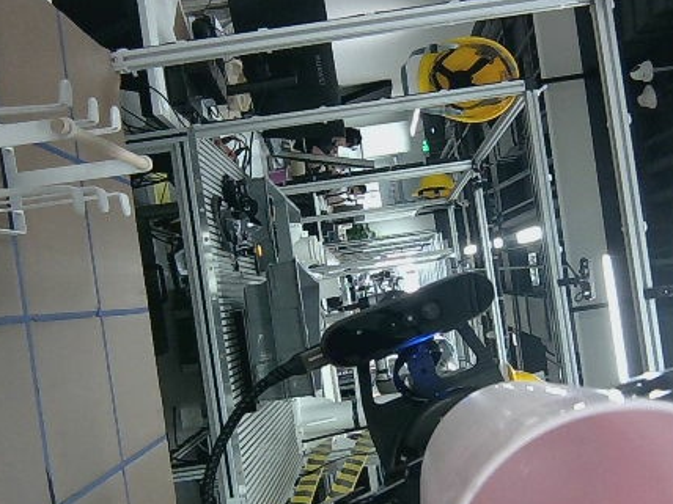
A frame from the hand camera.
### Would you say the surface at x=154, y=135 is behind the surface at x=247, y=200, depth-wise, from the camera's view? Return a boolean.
False

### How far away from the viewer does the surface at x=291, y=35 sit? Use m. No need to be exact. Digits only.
1.4

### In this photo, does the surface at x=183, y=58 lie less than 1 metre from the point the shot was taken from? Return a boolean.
False

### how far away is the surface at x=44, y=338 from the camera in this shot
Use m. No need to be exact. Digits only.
0.9

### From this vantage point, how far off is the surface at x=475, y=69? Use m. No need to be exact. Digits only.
2.1

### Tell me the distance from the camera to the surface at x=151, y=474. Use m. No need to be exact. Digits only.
1.3

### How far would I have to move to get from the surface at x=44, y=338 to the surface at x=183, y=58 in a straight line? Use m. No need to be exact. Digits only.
0.7

